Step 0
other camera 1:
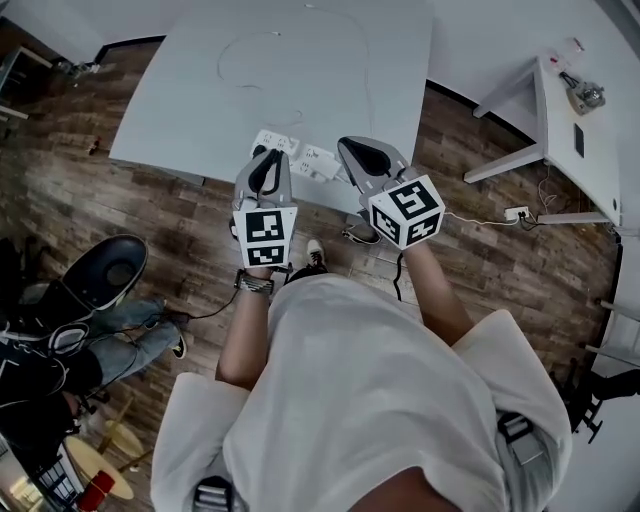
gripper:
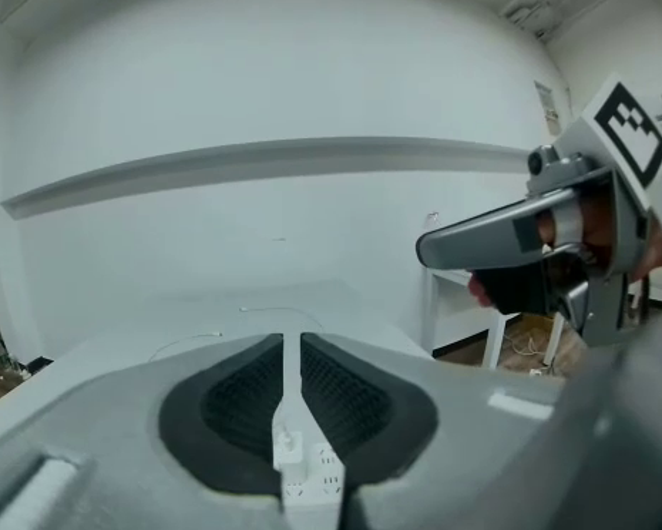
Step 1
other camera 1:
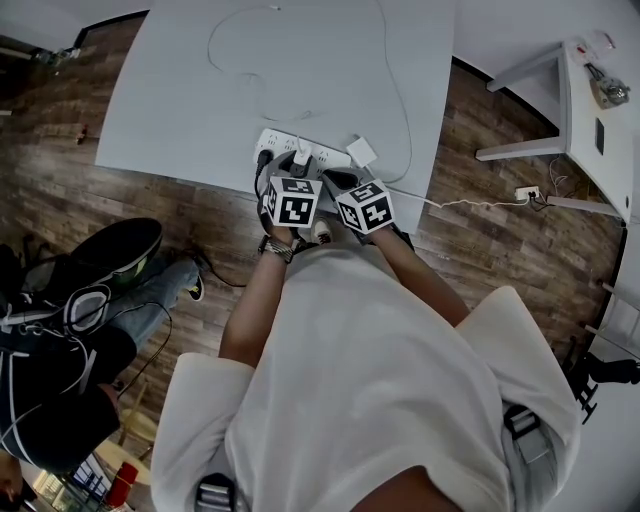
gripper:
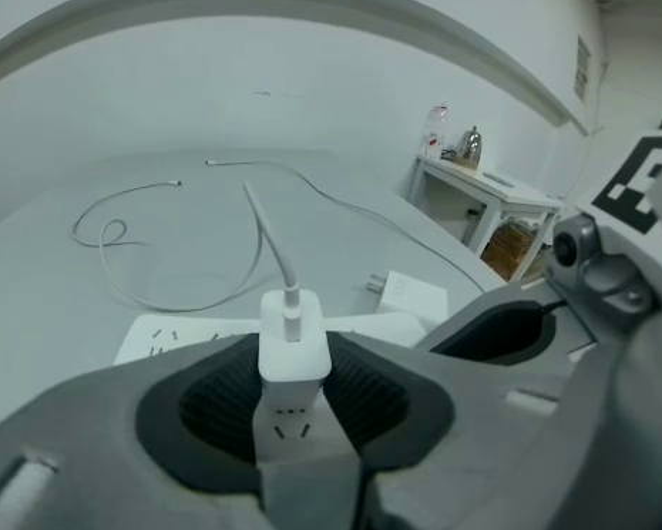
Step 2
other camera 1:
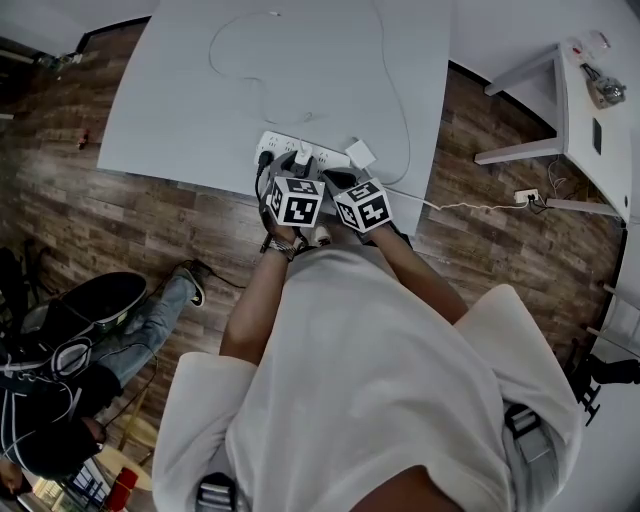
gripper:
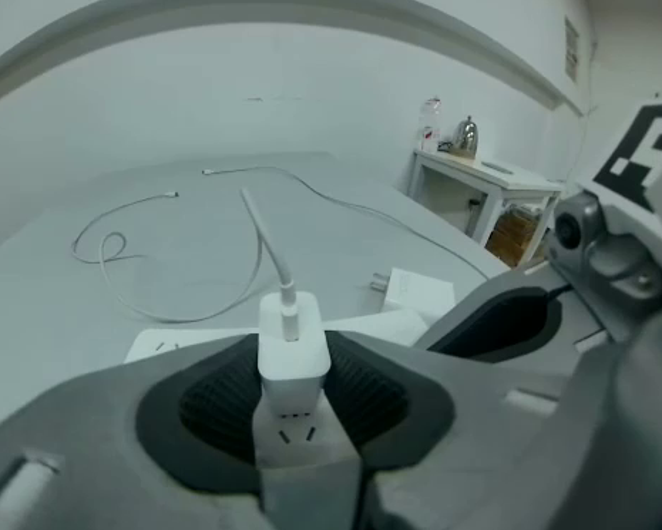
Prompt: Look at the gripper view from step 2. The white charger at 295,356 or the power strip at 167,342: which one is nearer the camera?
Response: the white charger

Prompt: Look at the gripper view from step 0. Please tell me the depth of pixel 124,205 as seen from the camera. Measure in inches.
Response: 35.9 in

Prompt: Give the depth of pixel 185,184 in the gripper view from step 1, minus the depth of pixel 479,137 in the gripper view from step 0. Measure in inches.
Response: -29.4 in

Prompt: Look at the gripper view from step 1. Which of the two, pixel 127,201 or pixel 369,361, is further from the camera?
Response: pixel 127,201

